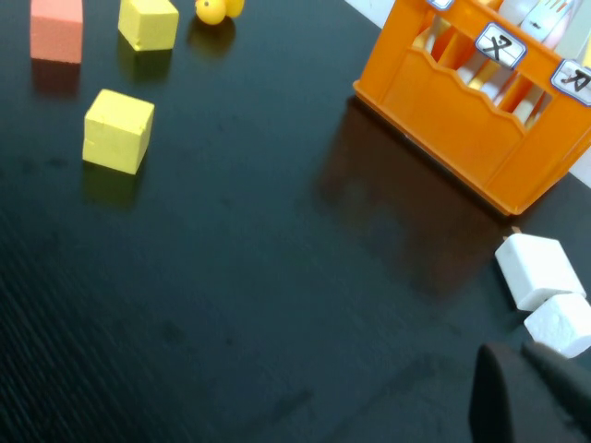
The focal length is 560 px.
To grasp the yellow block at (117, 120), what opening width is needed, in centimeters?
About 4.2 centimeters.
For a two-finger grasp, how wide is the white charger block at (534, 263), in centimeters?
About 4.8 centimeters.
